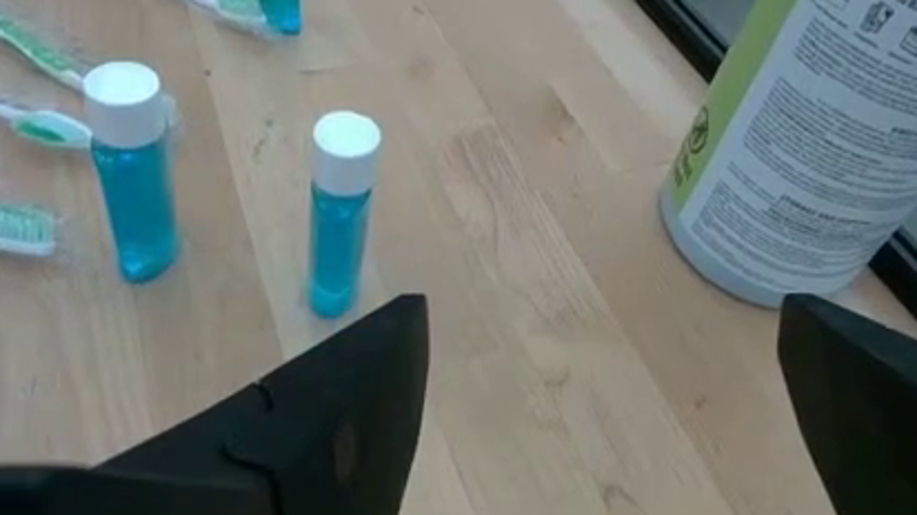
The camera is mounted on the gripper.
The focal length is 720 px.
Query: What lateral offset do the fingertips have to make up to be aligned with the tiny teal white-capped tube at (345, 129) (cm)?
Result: left by 7.4
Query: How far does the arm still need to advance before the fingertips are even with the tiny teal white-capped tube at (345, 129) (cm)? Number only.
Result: 13.6
